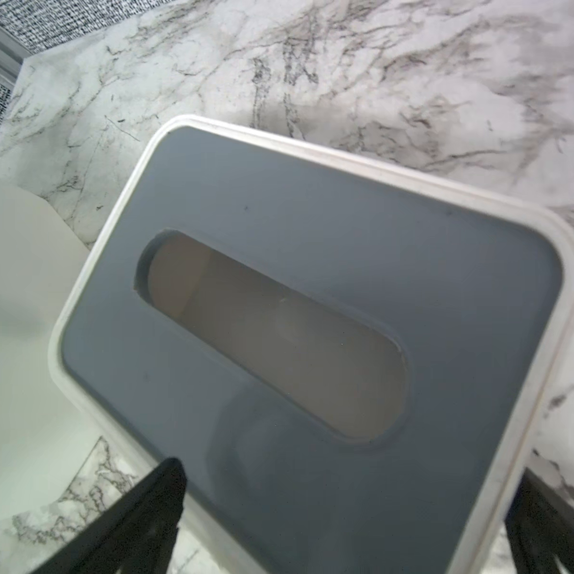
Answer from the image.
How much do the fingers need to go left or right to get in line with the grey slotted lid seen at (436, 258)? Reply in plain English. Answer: With respect to the gripper tips, the lateral displacement of the grey slotted lid seen at (436, 258) is 0.028 m to the right.
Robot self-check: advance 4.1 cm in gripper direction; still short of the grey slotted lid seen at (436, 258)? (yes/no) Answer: no
